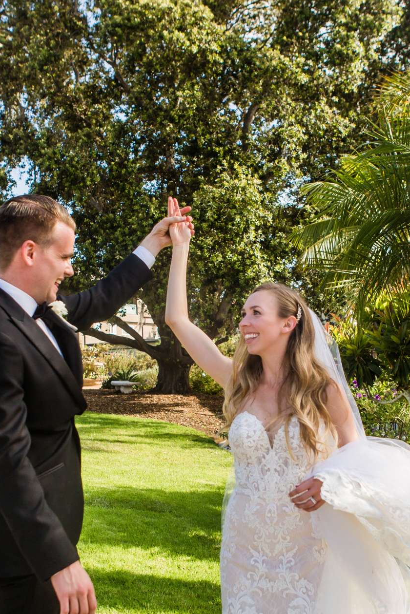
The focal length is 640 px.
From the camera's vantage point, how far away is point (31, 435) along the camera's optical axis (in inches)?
94.9

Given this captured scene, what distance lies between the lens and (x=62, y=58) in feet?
54.1

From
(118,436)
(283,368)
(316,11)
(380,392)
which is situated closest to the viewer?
(283,368)

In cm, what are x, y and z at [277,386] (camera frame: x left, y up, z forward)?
(-35, -38, 306)

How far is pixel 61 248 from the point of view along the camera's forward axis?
101 inches

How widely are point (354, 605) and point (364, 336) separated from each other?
562 cm

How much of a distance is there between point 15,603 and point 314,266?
262 inches

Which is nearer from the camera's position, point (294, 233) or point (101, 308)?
point (101, 308)

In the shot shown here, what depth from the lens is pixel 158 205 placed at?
15.9 metres

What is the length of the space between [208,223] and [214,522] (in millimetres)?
8498

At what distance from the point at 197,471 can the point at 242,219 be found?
20.5ft

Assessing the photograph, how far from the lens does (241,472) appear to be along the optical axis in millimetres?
2801

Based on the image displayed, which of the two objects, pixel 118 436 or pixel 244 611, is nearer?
pixel 244 611

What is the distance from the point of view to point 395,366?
25.9ft

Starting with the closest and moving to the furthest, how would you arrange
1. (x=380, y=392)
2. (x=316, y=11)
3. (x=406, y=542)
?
(x=406, y=542) → (x=380, y=392) → (x=316, y=11)

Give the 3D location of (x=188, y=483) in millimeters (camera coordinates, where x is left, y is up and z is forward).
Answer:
(260, -2751, 9813)

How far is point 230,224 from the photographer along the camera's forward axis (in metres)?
14.8

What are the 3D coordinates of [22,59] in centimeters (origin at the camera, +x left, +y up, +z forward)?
(478, 648, 1764)

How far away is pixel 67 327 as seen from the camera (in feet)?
8.65

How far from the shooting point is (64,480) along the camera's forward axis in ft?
8.26

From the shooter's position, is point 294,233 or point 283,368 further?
point 294,233

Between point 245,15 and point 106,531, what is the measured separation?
15420mm

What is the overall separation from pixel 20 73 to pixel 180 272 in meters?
16.1
